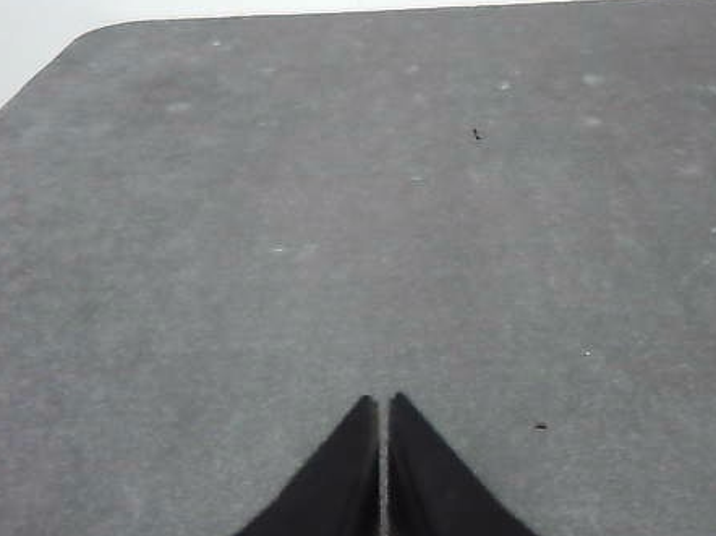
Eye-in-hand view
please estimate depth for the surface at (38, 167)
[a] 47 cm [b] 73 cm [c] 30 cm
a

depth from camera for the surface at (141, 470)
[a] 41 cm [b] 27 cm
b

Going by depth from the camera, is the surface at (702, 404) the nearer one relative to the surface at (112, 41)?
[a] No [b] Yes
b

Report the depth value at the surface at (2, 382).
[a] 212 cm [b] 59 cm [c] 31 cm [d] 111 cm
c

